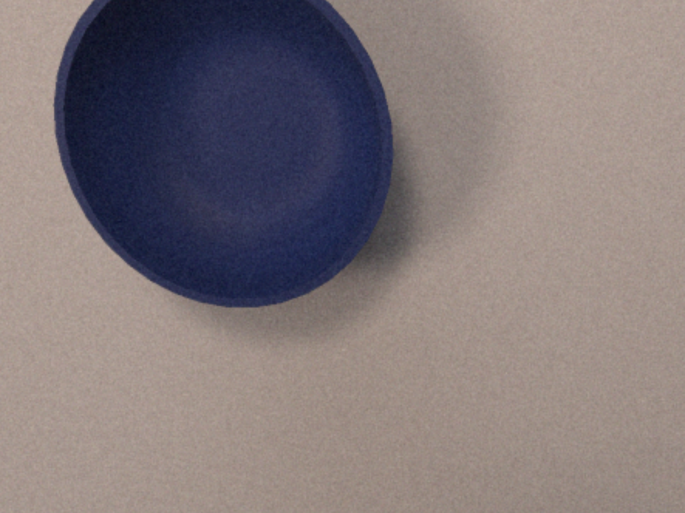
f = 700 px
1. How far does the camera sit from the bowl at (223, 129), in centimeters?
22.5
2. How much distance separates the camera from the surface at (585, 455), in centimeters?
23.7
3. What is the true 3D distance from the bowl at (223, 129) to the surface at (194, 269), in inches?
1.8
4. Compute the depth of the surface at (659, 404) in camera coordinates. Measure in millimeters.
225
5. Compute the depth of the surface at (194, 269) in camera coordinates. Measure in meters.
0.222
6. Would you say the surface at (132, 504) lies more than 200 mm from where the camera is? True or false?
True
